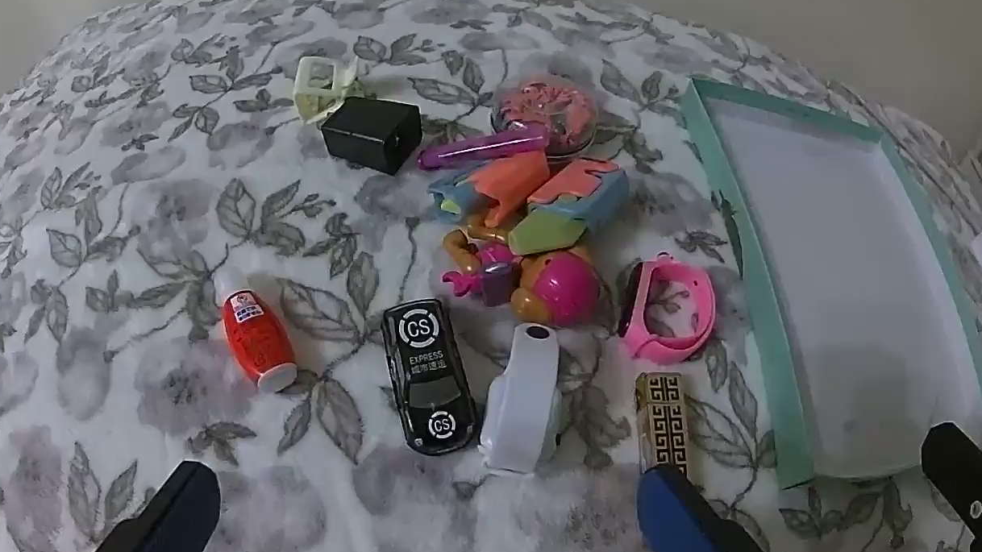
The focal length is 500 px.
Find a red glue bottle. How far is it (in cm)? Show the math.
Location: (255, 333)
Opposite edges: (228, 340), (276, 316)
Span in the image = √((276 - 228)² + (340 - 316)²) = 54 px
Actual span ≈ 2.7 cm
Depth = focal length × actual span / span in the image = 500 × 2.7 / 54 = 25.0 cm
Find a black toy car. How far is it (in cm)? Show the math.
Location: (429, 383)
Opposite edges: (406, 303), (449, 451)
Span in the image = √((449 - 406)² + (451 - 303)²) = 154 px
Actual span ≈ 6.8 cm
Depth = focal length × actual span / span in the image = 500 × 6.8 / 154 = 22.1 cm
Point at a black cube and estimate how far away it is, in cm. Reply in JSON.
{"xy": [371, 133], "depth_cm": 27.9}
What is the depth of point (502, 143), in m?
0.27
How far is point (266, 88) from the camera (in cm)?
35.8
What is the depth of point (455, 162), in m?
0.29
